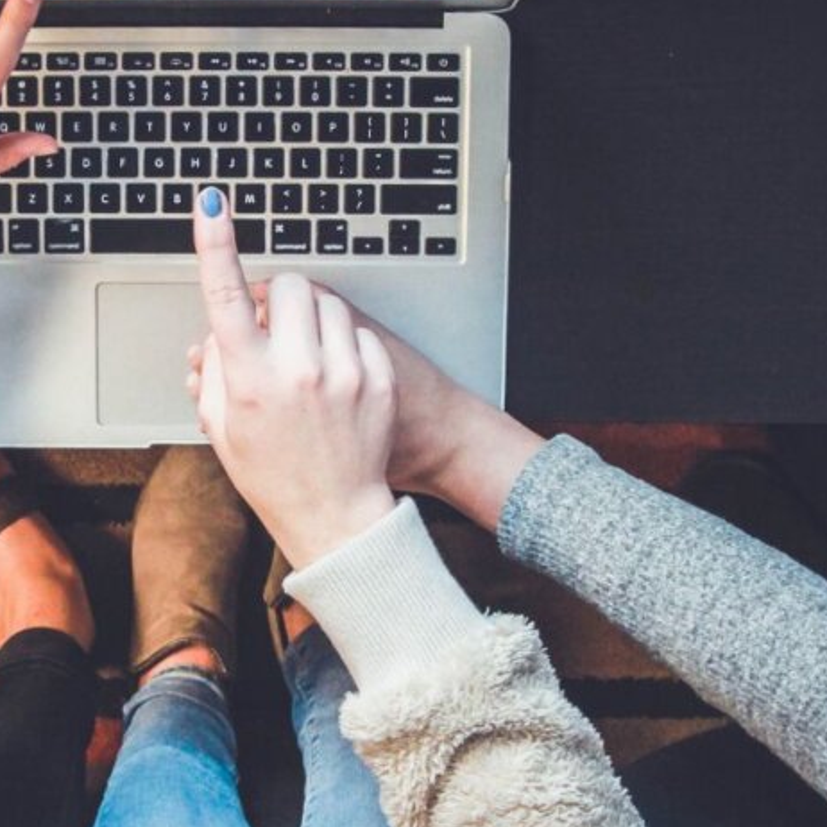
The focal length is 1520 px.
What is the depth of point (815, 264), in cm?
81.3
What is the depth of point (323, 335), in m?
0.75
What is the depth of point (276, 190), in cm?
79.5
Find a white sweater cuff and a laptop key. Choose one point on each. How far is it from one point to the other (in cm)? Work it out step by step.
White sweater cuff: at (385, 598), depth ≈ 73.6 cm
Laptop key: at (163, 237), depth ≈ 79.7 cm
Difference across the image ≈ 21.4 cm
Depth difference = 79.7 - 73.6 = 6.1 cm
Straight-line distance = √(difference across the image² + depth difference²) = √(21.4² + 6.1²) = 22.3 cm
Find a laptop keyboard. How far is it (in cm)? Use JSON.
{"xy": [226, 138], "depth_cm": 79.5}
